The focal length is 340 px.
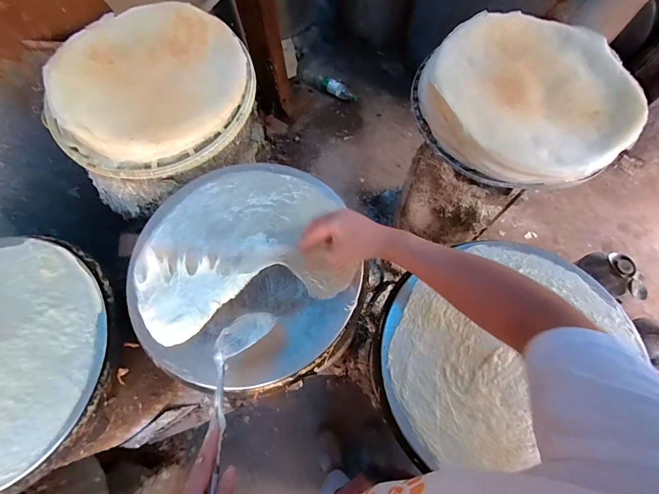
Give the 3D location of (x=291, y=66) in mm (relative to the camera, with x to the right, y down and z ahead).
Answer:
(-209, -983, 1836)

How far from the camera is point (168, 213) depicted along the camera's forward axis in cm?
58.5

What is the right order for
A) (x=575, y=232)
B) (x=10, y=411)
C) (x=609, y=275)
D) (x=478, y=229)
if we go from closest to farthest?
(x=10, y=411) < (x=478, y=229) < (x=609, y=275) < (x=575, y=232)

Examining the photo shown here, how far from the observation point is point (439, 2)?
4.620 ft

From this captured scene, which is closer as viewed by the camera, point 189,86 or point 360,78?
point 189,86

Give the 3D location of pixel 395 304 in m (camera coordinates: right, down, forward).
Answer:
(0.107, 0.093, 0.549)

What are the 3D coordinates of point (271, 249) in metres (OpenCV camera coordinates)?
(-0.093, 0.004, 0.545)

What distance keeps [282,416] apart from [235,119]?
41.78 inches

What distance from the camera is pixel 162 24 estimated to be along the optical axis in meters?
0.722

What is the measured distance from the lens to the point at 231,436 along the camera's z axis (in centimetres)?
122.8

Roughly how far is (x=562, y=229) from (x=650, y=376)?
1.513 metres

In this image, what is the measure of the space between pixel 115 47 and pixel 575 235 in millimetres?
1746

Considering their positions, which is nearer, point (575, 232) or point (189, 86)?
point (189, 86)

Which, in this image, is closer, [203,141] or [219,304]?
[219,304]

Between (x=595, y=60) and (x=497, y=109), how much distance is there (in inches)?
10.83

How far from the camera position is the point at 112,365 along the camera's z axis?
520 millimetres

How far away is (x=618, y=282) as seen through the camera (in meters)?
1.028

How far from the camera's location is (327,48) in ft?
6.668

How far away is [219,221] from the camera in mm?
569

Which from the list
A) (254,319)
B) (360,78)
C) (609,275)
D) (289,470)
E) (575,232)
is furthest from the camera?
(360,78)

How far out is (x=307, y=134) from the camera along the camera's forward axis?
1.697 meters

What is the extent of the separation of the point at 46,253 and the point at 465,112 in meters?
0.746

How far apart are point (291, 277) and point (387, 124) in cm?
140.3
